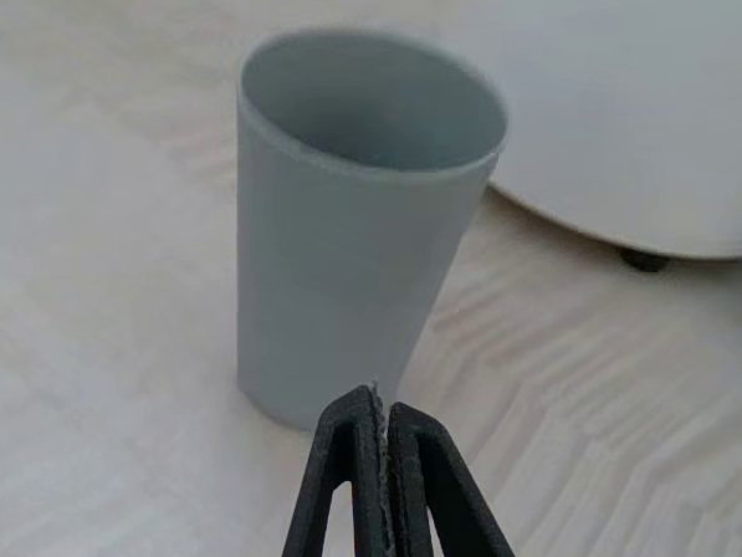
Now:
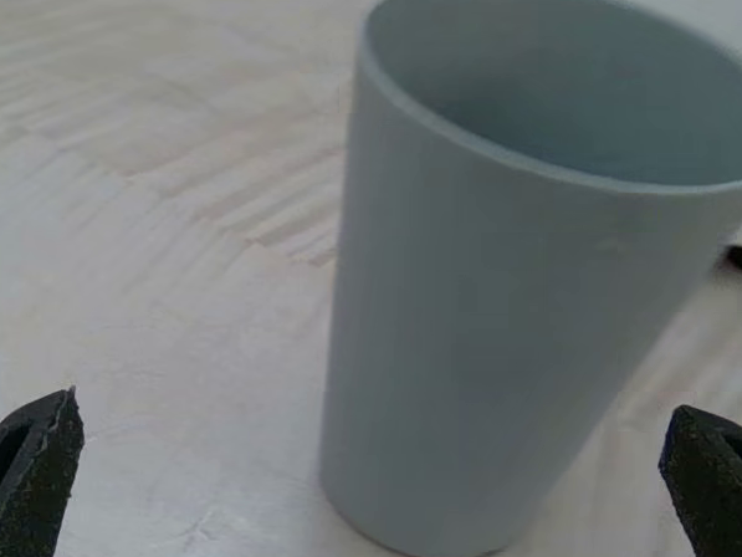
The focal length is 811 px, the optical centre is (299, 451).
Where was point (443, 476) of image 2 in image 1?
[298, 362]
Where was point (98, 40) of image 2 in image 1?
[156, 27]
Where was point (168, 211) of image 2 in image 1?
[177, 169]
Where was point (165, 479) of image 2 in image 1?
[128, 353]
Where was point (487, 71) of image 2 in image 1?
[356, 89]
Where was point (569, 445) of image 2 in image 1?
[386, 351]
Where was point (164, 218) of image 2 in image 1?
[173, 174]
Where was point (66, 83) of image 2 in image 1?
[122, 61]
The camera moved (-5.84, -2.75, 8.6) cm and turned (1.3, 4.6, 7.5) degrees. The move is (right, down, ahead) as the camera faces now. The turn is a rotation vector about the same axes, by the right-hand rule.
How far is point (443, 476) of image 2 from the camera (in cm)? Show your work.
Same point in image 1: (298, 362)
Lens distortion: small
Corrected for the turn = (298, 362) rotated by (-1.3, -4.6, -7.5) degrees = (223, 385)
Shift in x = 223 - 443 = -220 px
Pixels from centre = 223 - 299 = -76 px
Depth = (focal length × move right - pixels from centre × move ahead) / shift = (811 × (-5.84) - (-76) × 8.6) / (-220) = (-4736.24 - (-653.6)) / (-220) = -4082.64 / (-220) = 18.6 cm
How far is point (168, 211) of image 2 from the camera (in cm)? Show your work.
Same point in image 1: (177, 169)
Lens distortion: small
Corrected for the turn = (177, 169) rotated by (-1.3, -4.6, -7.5) degrees = (76, 207)
Shift in x = 76 - 168 = -92 px
Pixels from centre = 76 - 299 = -223 px
Depth = (focal length × move right - pixels from centre × move ahead) / shift = (811 × (-5.84) - (-223) × 8.6) / (-92) = (-4736.24 - (-1917.8)) / (-92) = -2818.44 / (-92) = 30.6 cm
